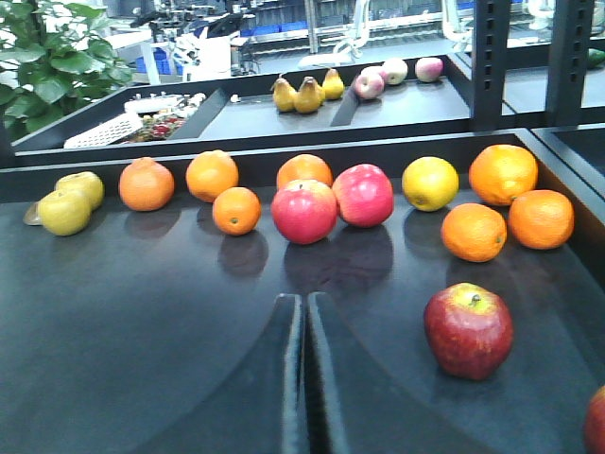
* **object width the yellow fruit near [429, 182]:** 81 mm
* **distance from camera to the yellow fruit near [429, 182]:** 697 mm
